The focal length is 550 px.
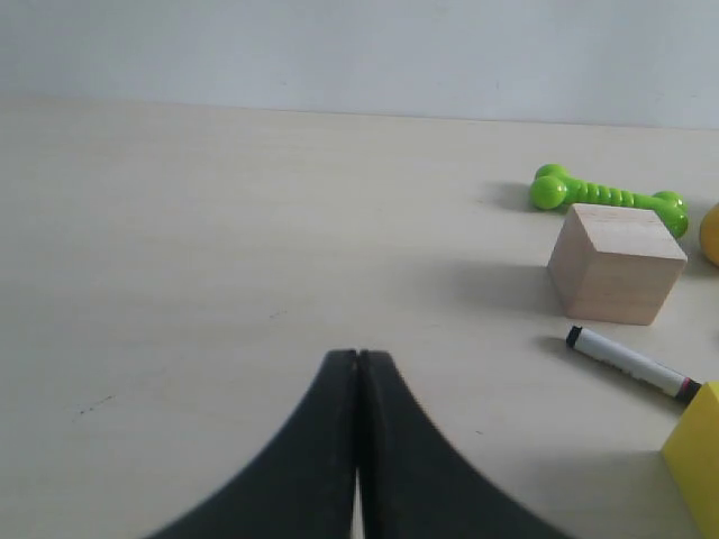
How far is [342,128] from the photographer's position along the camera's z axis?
0.636 m

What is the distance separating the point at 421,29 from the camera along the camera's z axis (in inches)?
24.42

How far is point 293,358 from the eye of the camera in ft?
1.122

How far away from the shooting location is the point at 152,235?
17.31 inches

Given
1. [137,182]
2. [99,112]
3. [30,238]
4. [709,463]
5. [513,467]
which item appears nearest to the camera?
[709,463]

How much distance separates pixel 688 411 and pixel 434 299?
16.7 centimetres

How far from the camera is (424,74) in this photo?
25.62 inches

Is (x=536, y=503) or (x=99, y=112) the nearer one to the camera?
(x=536, y=503)

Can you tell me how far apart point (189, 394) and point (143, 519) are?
2.80 inches

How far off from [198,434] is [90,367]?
0.084 metres

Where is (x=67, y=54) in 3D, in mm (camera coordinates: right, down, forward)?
(-326, -214, 629)

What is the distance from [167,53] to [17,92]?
0.620ft

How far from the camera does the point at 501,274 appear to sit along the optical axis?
1.385 ft

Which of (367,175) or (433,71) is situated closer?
(367,175)

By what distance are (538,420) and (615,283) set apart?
0.371ft

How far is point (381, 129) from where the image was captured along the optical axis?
0.641 meters

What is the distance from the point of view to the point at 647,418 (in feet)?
1.036

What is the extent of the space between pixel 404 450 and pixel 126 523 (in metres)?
0.234

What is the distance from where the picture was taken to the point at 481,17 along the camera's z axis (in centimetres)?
61.4

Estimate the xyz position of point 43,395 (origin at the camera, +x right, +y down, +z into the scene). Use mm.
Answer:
(-174, 84, 310)

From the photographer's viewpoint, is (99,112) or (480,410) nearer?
(480,410)

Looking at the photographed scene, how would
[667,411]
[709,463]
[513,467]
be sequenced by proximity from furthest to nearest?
[667,411], [513,467], [709,463]

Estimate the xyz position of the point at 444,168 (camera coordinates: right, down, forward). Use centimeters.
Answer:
(8.9, -7.8, 56.8)
